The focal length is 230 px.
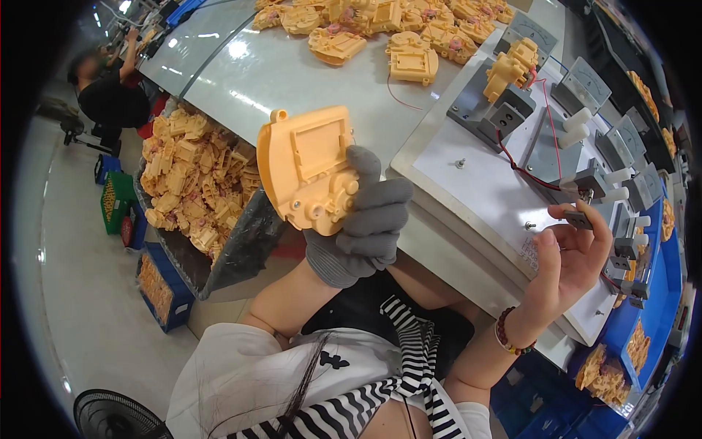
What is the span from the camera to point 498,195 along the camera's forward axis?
190 millimetres

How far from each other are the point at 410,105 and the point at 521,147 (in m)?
0.157

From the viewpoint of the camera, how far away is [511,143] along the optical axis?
18.9 centimetres

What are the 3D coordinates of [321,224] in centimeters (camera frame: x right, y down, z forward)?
(-2.9, -0.4, 17.1)

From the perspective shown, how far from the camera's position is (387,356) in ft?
0.921

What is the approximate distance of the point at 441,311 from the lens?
1.408 ft

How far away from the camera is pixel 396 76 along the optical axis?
25.3 centimetres

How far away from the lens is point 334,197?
0.552ft

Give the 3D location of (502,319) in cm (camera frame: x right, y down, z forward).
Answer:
(17.2, 10.7, 21.5)

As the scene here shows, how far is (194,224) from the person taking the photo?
46.0 cm

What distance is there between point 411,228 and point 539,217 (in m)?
0.154

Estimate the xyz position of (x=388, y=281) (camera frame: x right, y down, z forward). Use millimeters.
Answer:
(52, 90, 390)

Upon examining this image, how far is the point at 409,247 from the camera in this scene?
263mm

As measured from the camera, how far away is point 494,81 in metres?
0.135
